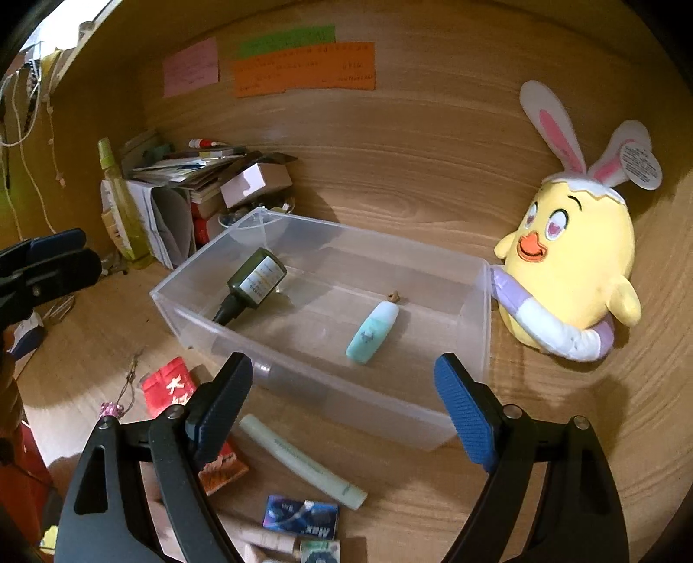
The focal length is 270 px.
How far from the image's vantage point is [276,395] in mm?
207

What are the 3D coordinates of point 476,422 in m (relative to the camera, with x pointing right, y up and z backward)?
(0.043, -0.043, -0.069)

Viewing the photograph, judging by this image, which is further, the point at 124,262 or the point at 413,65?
the point at 124,262

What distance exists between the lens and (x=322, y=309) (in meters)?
0.280

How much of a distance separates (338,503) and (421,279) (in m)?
0.216

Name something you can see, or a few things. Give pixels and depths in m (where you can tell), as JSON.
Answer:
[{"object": "clear plastic box", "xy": [303, 381]}, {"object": "pale green tube", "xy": [303, 461], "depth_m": 0.153}, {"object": "dark green bottle", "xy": [256, 282], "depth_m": 0.250}, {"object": "yellow plush chick", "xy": [572, 260]}, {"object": "mint tube", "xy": [373, 332], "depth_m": 0.235}]

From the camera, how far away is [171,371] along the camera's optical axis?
0.198 m

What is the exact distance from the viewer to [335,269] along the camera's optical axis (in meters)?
0.303

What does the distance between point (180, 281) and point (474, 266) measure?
271mm

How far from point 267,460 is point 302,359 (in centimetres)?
9.7

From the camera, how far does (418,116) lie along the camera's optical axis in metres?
0.253

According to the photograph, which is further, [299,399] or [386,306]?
[386,306]

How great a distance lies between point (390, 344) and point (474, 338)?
85mm

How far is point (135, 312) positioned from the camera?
0.896ft

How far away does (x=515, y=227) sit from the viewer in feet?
0.938

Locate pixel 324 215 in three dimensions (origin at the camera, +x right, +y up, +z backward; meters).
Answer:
(-0.025, 0.105, -0.384)

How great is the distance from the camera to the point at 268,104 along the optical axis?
29.7cm

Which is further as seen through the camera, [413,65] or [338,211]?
[338,211]
